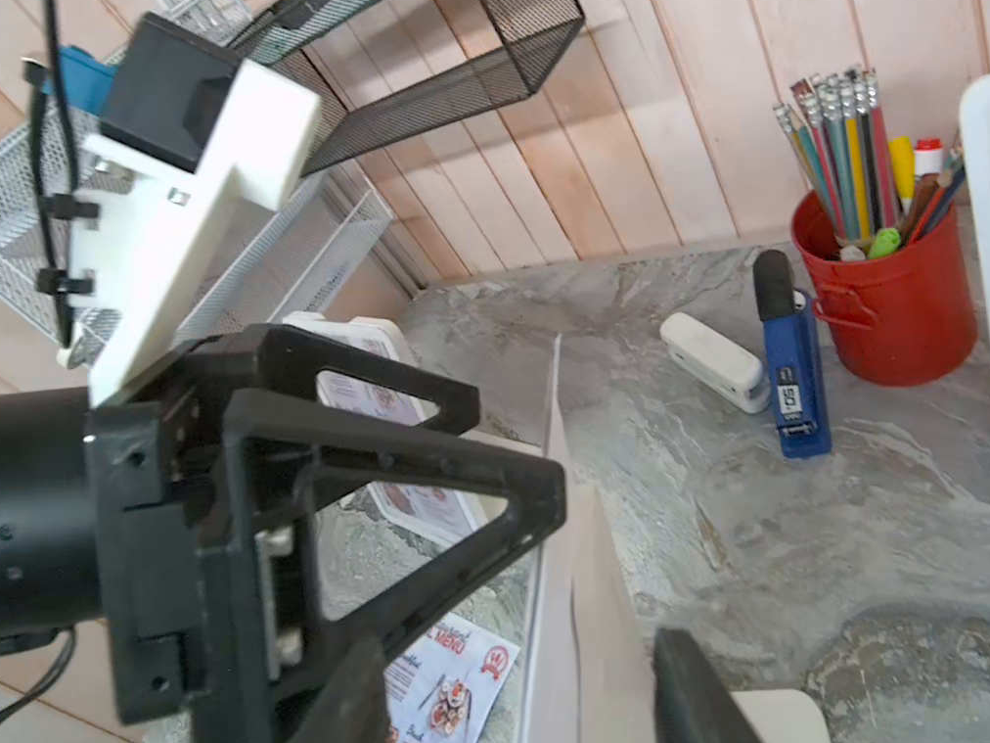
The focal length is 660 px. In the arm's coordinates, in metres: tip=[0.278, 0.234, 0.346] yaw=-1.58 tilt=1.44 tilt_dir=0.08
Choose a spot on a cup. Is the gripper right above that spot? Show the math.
Cup: at (890, 302)
Where the gripper would land: below the picture
Gap right in the picture ≈ 0.115 m
Gap up in the picture ≈ 0.294 m
Picture right, in the arm's axes = (cos(yaw), sin(yaw)) = (cos(-1.58), sin(-1.58)) = (-0.009, -1.000)
Picture up, in the arm's axes = (-sin(yaw), cos(yaw)) = (1.000, -0.009)
Move = gap right × picture right + gap up × picture up = 0.115 × (-0.009, -1.000) + 0.294 × (1.000, -0.009) = (0.293, -0.118) m
Goal = tip + move = (0.278, 0.234) + (0.293, -0.118) = (0.571, 0.116) m
Distance to move = √(0.293² + (-0.118)²) = 0.316 m
Lined up (within 0.02 m)? 0.316 ≥ 0.02, so no
